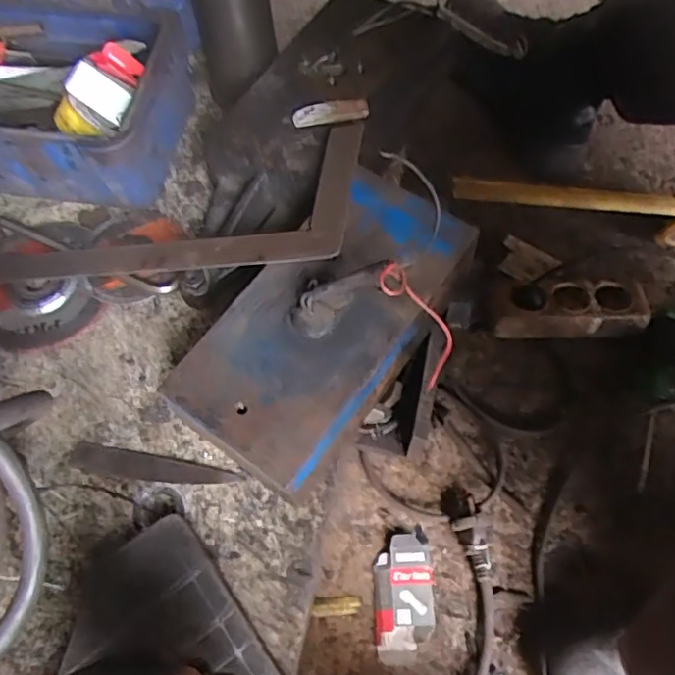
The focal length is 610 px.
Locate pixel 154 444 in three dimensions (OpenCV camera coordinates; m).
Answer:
(-0.099, 0.058, 0.331)

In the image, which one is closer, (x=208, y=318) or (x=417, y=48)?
(x=208, y=318)

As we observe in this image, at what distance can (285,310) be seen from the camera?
0.995ft

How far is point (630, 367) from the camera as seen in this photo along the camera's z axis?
638 mm

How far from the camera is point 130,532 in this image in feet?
1.017

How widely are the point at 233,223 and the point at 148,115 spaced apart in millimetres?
76

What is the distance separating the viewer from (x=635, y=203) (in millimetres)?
634

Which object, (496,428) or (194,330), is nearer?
(194,330)

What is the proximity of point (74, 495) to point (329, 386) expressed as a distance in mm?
152

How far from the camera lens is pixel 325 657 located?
0.547 metres

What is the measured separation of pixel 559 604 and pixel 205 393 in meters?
0.439

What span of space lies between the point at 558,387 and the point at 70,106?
20.55 inches

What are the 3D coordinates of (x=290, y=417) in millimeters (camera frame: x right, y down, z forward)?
(-21, 37, 280)

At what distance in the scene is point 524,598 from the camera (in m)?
0.559

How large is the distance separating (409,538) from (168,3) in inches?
19.01

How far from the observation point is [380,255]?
0.318 meters

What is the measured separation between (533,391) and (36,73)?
20.81 inches

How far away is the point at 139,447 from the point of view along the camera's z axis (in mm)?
331

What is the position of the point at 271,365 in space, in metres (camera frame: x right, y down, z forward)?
(-0.032, 0.013, 0.291)

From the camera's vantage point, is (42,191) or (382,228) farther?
(42,191)

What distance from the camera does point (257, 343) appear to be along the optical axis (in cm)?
29.6

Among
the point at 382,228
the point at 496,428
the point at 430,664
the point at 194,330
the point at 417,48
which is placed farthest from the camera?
the point at 496,428

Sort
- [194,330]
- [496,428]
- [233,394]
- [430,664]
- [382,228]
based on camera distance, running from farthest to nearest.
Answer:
[496,428], [430,664], [194,330], [382,228], [233,394]
